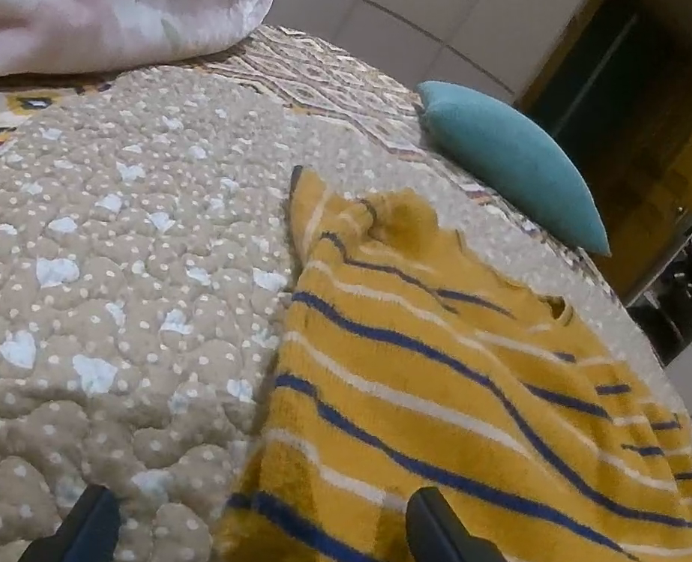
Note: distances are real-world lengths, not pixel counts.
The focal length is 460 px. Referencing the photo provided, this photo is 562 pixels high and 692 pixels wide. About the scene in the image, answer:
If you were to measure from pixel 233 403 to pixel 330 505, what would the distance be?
0.055 metres

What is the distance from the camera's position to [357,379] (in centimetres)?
15.2

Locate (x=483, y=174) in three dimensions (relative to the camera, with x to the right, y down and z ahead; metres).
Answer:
(0.238, -0.187, 0.764)

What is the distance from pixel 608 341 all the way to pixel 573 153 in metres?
3.056

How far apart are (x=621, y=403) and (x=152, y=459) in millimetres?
324

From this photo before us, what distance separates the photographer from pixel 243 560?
96 mm

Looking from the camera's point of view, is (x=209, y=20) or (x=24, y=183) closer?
(x=24, y=183)

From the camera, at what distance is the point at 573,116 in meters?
2.900

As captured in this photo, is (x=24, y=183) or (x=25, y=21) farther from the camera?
(x=25, y=21)

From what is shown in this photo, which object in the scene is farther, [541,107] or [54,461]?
[541,107]

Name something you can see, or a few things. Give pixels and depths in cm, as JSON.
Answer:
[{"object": "bed", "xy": [45, 354], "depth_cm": 11.9}]

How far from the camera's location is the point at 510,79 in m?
1.983

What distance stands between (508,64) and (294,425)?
7.439 ft

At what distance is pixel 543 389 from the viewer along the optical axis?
22.5 centimetres

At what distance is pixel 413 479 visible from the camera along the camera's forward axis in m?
0.133

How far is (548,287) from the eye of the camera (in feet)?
1.607

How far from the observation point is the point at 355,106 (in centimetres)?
74.4

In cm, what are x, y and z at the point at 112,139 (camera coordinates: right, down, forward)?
(-13.3, -9.1, 24.4)
